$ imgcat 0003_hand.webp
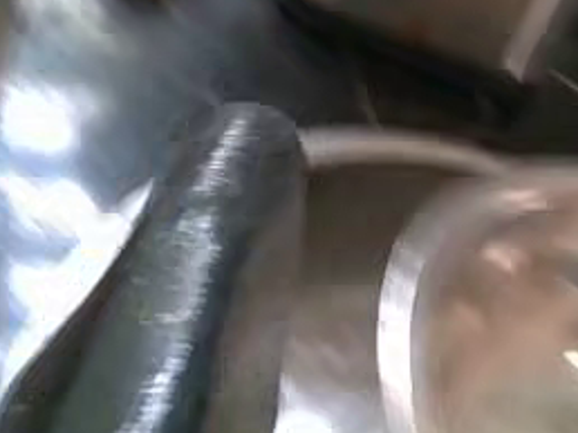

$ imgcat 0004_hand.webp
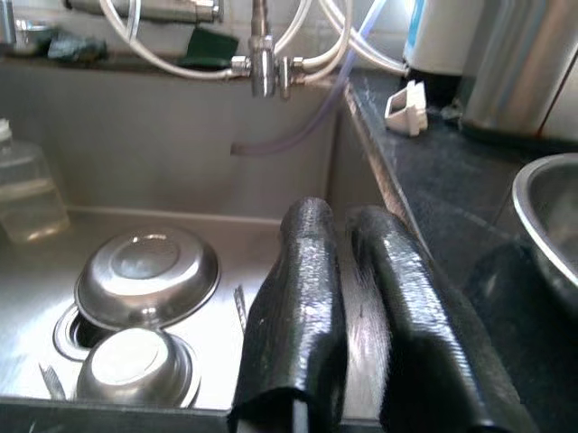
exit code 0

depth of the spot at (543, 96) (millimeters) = 274
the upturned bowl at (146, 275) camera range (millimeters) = 452
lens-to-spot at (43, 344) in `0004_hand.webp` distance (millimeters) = 393
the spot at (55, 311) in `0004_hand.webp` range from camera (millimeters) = 429
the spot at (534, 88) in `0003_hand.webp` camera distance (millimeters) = 332
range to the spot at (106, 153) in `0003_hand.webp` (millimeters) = 238
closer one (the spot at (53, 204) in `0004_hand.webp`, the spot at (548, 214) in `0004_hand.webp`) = spot at (548, 214) in `0004_hand.webp`
